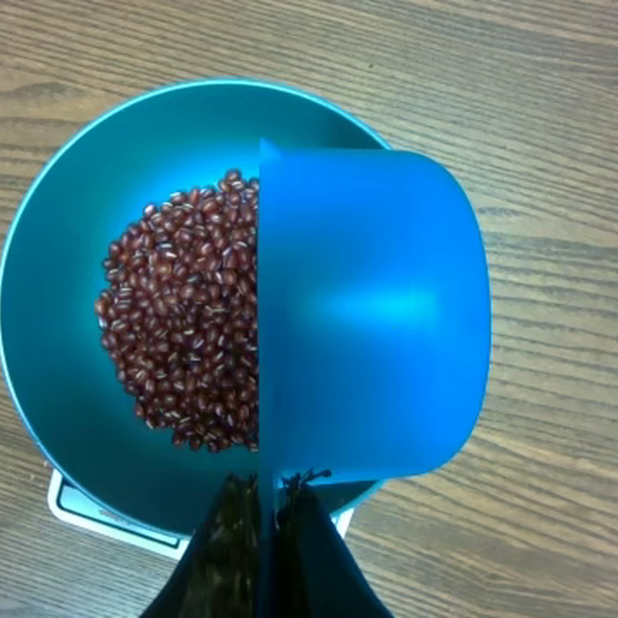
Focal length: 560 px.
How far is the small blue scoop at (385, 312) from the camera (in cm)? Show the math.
Physical size ≈ 4.1 cm
Endpoints: (260, 312), (490, 312)
Size in pixels = 490 − 260 = 230 px
Depth = focal length × physical size ÷ size in pixels = 560 × 4.1 ÷ 230 = 10.0 cm
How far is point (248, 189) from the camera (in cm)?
25.3
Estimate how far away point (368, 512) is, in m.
0.300
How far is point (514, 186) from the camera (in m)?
0.297
